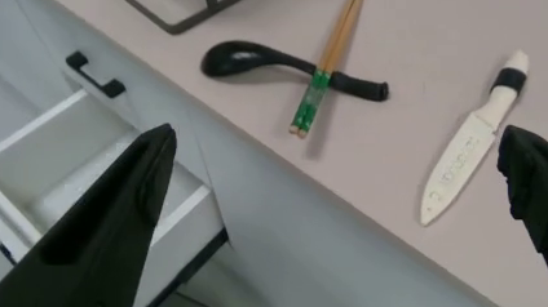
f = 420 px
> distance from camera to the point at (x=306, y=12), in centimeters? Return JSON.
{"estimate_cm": 42.6}
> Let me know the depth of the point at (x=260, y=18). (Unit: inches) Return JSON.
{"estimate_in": 16.7}
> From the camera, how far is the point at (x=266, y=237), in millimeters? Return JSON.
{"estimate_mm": 575}
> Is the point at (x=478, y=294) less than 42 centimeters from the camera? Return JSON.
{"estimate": true}
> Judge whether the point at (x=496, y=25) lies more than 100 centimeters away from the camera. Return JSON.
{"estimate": false}
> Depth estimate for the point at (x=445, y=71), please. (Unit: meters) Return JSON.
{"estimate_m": 0.374}
